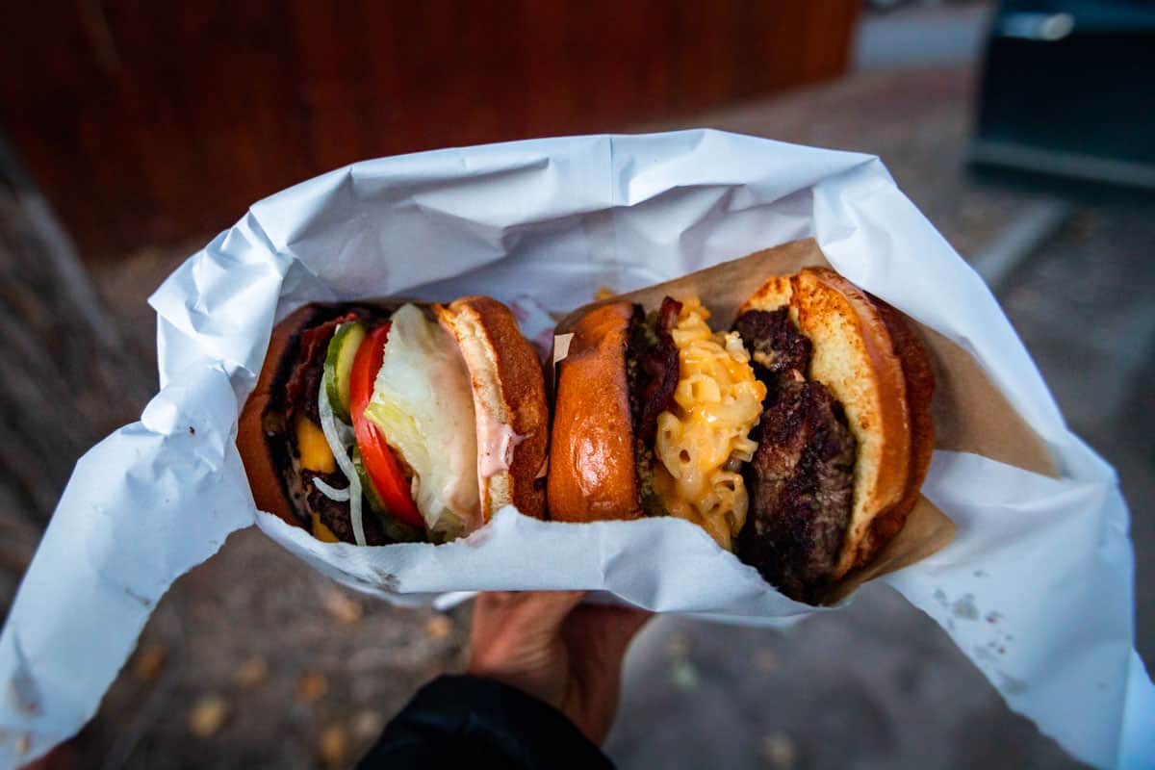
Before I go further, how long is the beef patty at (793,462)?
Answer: Estimated 9.8 cm.
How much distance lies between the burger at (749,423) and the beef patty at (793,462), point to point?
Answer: Just about 1.9 cm.
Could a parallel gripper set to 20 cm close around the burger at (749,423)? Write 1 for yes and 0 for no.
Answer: 1
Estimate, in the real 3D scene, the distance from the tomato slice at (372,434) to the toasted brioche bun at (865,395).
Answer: They're about 16.1 cm apart.
